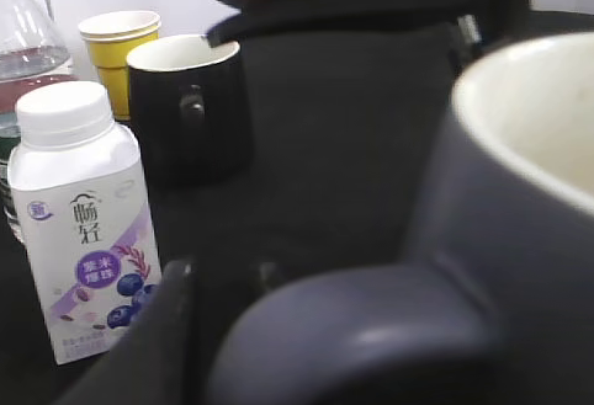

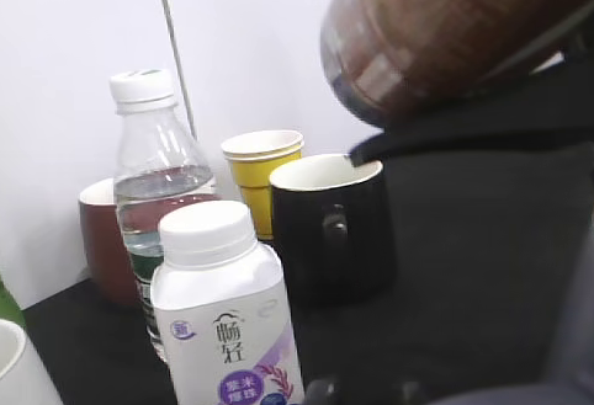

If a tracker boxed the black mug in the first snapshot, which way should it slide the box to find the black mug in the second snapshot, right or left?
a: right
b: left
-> a: right
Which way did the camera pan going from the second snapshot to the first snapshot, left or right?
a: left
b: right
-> b: right
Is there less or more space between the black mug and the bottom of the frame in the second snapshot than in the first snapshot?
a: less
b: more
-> a: less
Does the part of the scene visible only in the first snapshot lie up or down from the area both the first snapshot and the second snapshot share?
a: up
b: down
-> b: down
